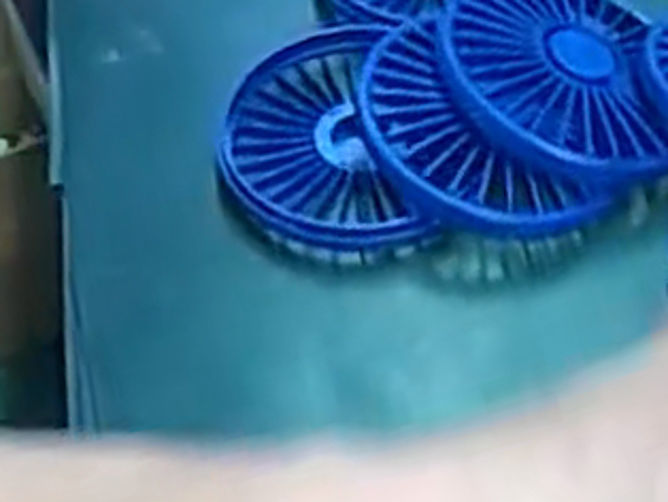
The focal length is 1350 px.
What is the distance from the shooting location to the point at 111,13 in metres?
0.477

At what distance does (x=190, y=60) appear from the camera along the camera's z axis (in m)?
0.455

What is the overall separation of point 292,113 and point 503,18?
0.075 m

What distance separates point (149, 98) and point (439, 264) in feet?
0.384

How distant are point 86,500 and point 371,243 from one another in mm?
145

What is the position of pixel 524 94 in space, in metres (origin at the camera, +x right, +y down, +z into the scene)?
(0.058, -0.048, 0.408)

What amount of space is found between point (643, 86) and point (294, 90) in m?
0.114

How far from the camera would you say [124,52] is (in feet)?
1.530

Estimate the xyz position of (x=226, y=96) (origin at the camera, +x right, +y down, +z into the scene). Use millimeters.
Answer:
(-35, -50, 441)

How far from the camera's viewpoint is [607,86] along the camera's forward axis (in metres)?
0.414

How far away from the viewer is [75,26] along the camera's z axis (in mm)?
477

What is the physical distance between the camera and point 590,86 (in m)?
0.412

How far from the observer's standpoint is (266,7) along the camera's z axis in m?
0.471

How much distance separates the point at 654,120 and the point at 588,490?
0.626ft

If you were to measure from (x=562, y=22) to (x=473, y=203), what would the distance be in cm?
7.8

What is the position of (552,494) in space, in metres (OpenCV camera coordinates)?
(0.039, 0.043, 0.242)

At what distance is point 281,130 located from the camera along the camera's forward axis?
17.16 inches

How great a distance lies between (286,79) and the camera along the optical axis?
0.448m
